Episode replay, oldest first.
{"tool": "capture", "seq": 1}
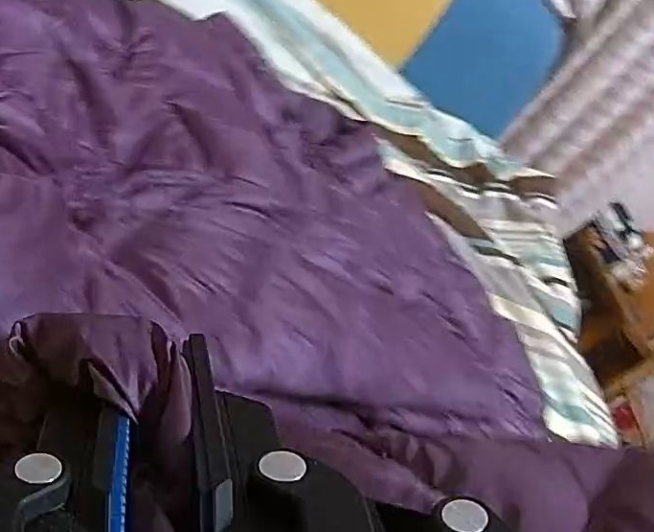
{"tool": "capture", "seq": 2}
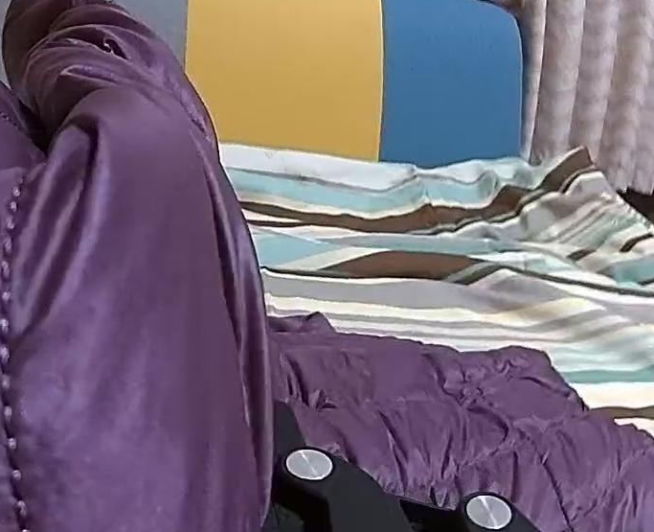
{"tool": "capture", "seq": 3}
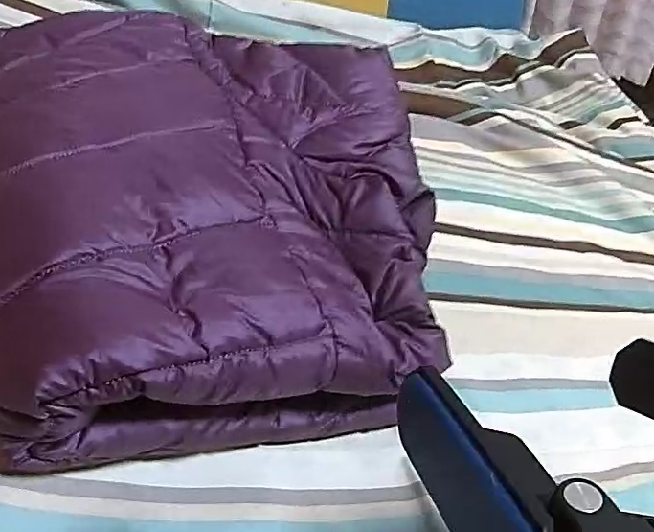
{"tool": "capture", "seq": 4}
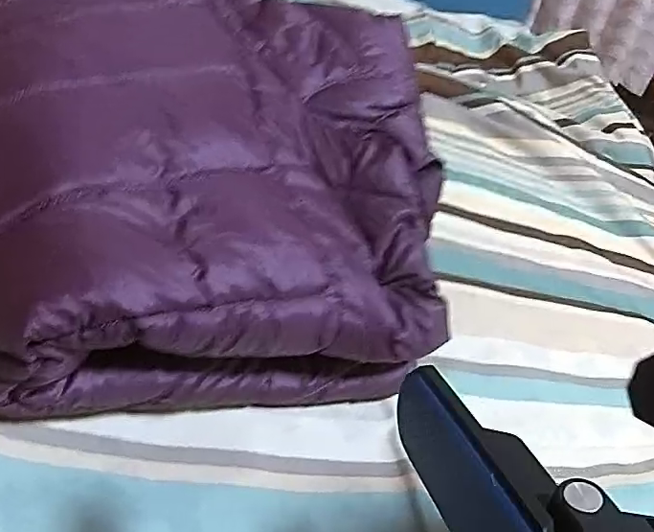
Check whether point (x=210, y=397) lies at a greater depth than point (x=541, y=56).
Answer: No
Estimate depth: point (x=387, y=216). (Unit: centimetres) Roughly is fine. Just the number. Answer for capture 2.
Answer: 104
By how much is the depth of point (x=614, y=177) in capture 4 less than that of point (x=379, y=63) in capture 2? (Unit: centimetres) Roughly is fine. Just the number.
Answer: 40
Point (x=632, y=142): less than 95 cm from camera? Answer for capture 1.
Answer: No
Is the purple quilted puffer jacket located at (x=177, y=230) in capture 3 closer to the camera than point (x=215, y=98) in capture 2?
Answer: Yes
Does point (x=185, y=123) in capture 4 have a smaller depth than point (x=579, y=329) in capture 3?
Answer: Yes
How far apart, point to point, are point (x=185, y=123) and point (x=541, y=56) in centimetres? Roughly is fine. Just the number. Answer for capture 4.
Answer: 108
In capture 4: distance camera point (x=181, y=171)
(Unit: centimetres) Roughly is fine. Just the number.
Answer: 22
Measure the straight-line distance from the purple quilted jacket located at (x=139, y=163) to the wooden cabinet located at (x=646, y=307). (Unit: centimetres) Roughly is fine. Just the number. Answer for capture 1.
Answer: 228
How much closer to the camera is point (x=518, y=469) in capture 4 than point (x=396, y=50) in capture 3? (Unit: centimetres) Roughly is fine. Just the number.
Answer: 100
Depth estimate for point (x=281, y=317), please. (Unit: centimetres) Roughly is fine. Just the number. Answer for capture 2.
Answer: 43
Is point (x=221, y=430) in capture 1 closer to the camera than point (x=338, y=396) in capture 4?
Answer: Yes
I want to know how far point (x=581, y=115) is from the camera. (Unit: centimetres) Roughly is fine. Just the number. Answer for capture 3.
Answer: 105
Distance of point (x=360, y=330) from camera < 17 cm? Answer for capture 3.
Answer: No
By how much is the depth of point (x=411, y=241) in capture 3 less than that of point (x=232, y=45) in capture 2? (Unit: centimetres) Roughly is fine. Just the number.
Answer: 68
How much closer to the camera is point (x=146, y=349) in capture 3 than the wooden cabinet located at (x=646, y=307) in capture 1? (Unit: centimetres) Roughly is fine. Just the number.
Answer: 187
